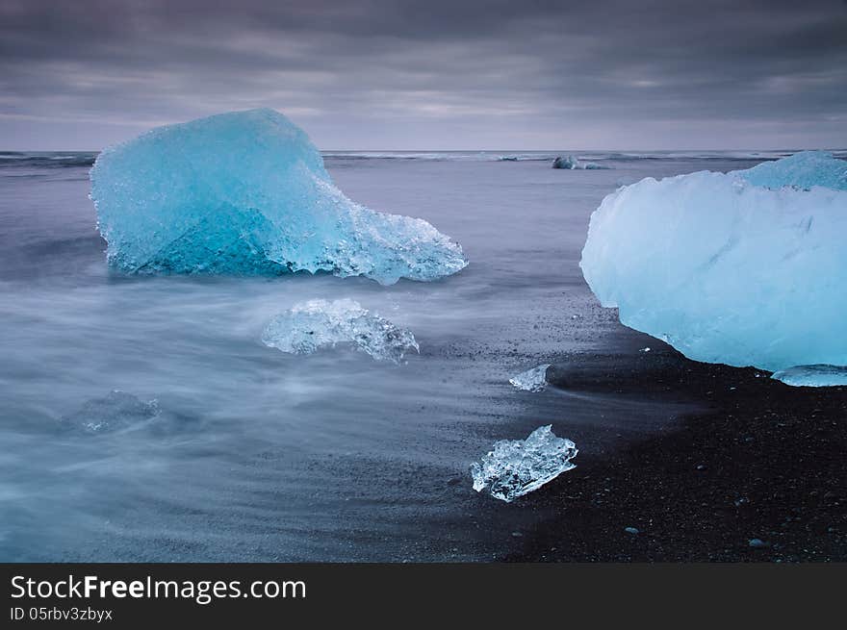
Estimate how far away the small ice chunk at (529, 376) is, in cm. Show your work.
Edges: (508, 381), (550, 365)
Real size ≈ 23.2 cm
Size in the image = sqrt((550 - 508)^2 + (381 - 365)^2) = 45 px
Focal length ≈ 670 px
Depth = focal length * real size / size in the image = 670 * 23.2 / 45 = 345.4 cm
